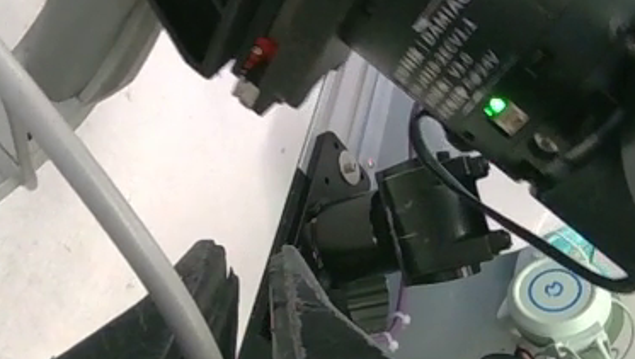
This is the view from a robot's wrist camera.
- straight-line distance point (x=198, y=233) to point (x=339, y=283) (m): 0.137
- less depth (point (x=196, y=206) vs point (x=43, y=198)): point (x=43, y=198)
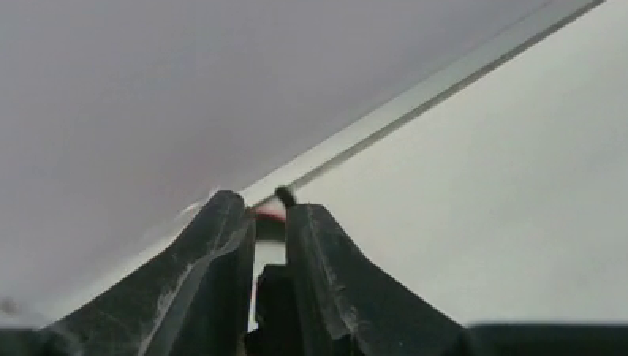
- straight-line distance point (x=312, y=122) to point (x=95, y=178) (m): 0.189
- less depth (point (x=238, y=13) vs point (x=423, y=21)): point (x=238, y=13)
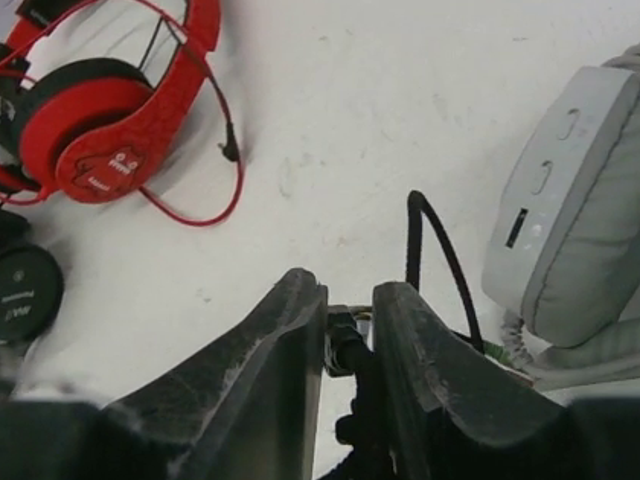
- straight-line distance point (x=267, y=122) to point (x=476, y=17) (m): 0.139
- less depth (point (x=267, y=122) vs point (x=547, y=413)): point (x=547, y=413)
